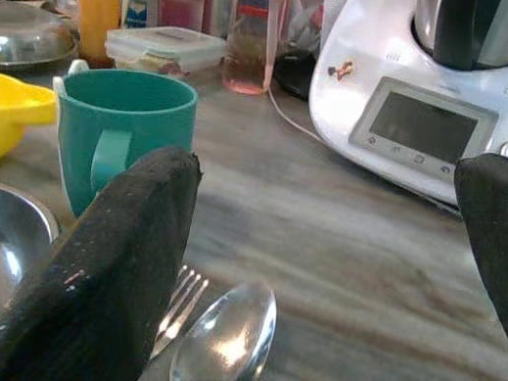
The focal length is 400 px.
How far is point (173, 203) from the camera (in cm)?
8.1
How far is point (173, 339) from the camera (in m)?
0.198
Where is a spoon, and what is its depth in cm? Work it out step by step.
Location: (224, 349)
Edge pixels: (187, 333), (273, 333)
Span in the image = 273 - 187 = 86 px
Real span: about 4.1 cm
Distance from the camera = focal length * real span / span in the image = 400 * 4.1 / 86 = 19.1 cm
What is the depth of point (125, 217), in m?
0.065
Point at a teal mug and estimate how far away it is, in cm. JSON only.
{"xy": [117, 115], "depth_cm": 21.0}
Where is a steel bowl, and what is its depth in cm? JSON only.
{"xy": [22, 227], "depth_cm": 22.4}
